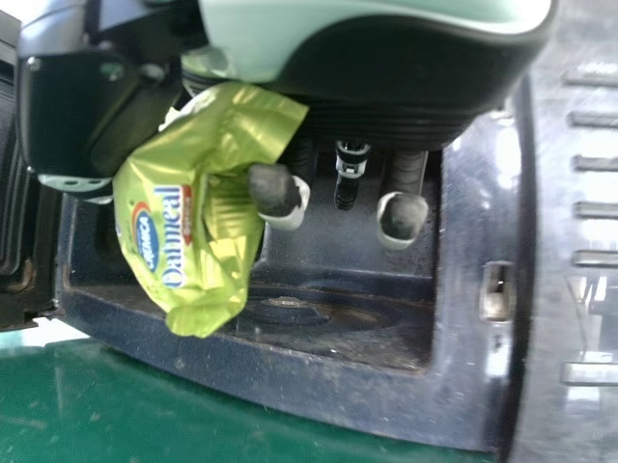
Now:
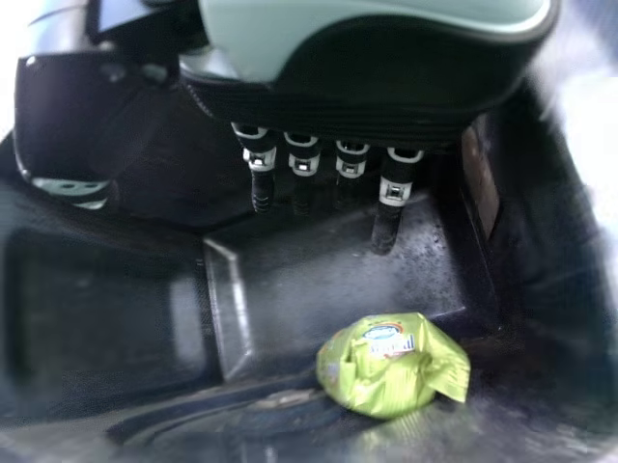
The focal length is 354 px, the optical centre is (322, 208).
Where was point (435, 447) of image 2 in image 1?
[360, 351]
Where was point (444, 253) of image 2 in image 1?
[431, 232]
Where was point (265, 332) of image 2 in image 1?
[280, 247]
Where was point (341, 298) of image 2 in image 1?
[344, 239]
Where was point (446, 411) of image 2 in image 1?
[376, 339]
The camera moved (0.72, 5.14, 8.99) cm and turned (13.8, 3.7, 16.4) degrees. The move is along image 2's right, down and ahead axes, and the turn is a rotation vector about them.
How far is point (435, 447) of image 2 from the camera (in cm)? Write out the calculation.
In image 1: (360, 351)
Lens distortion: too large to triangulate
Depth by eye ≈ 8.2 cm
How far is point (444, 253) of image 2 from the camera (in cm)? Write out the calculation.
In image 1: (431, 232)
Lens distortion: small
Without the rotation = (431, 232) rotated by (-13.8, -3.7, -16.4) degrees = (425, 288)
Shift in y = 288 - 253 = 35 px
Pixels from centre = 288 - 208 = 80 px
Depth = (focal length * move down - pixels from centre * move ahead) / shift = (354 * 5.14 - 80 * 8.99) / 35 = (1819.56 - 719.2) / 35 = 1100.36 / 35 = 31.4 cm
